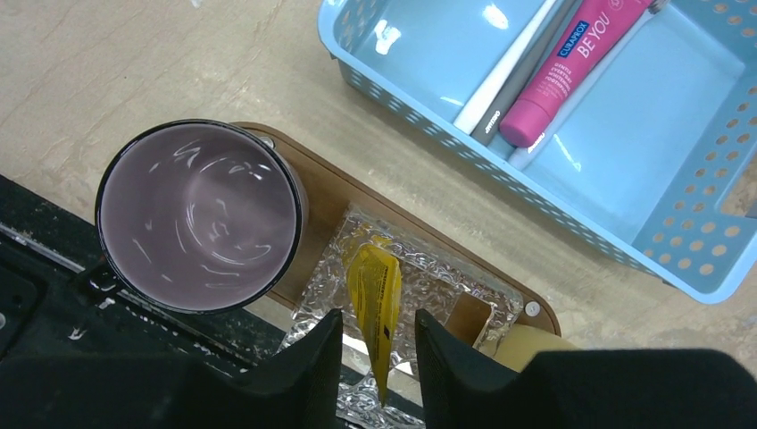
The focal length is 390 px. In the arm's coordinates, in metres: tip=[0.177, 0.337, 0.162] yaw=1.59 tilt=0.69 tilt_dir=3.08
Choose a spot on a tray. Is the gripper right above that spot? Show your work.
Tray: pixel (332, 187)
Where the gripper would land: (379, 314)
Gap right in the image ≈ -0.024 m
Gap up in the image ≈ 0.052 m
Image right, in the arm's axes = (cos(yaw), sin(yaw)) = (cos(1.59), sin(1.59)) = (-0.019, 1.000)
Image up, in the arm's axes = (-sin(yaw), cos(yaw)) = (-1.000, -0.019)
Move = gap right × image right + gap up × image up = -0.024 × (-0.019, 1.000) + 0.052 × (-1.000, -0.019) = (-0.052, -0.025) m
New position = tip + move = (0.177, 0.337) + (-0.052, -0.025) = (0.125, 0.312) m
Distance to move = √((-0.052)² + (-0.025)²) = 0.058 m
Lined up (within 0.02 m)? 0.058 ≥ 0.02, so no
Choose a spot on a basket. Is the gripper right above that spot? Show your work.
Basket: pixel (632, 176)
Where the gripper would land: (379, 314)
Gap right in the image ≈ 0.215 m
Gap up in the image ≈ 0.061 m
Image right, in the arm's axes = (cos(yaw), sin(yaw)) = (cos(1.59), sin(1.59)) = (-0.019, 1.000)
Image up, in the arm's axes = (-sin(yaw), cos(yaw)) = (-1.000, -0.019)
Move = gap right × image right + gap up × image up = 0.215 × (-0.019, 1.000) + 0.061 × (-1.000, -0.019) = (-0.065, 0.214) m
New position = tip + move = (0.177, 0.337) + (-0.065, 0.214) = (0.112, 0.551) m
Distance to move = √((-0.065)² + 0.214²) = 0.224 m
Lined up (within 0.02 m)? 0.224 ≥ 0.02, so no
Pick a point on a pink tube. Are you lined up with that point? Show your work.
Pink tube: pixel (605, 18)
Where the gripper would land: (379, 314)
Gap right in the image ≈ 0.171 m
Gap up in the image ≈ 0.172 m
Image right, in the arm's axes = (cos(yaw), sin(yaw)) = (cos(1.59), sin(1.59)) = (-0.019, 1.000)
Image up, in the arm's axes = (-sin(yaw), cos(yaw)) = (-1.000, -0.019)
Move = gap right × image right + gap up × image up = 0.171 × (-0.019, 1.000) + 0.172 × (-1.000, -0.019) = (-0.175, 0.168) m
New position = tip + move = (0.177, 0.337) + (-0.175, 0.168) = (0.002, 0.505) m
Distance to move = √((-0.175)² + 0.168²) = 0.243 m
Lined up (within 0.02 m)? 0.243 ≥ 0.02, so no
